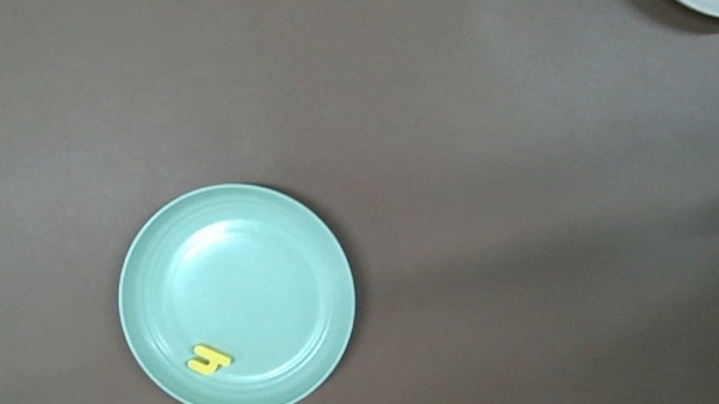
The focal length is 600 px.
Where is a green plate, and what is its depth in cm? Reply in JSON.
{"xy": [235, 270], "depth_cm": 52.2}
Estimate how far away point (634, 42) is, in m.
0.488
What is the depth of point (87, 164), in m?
0.517
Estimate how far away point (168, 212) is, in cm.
49.8
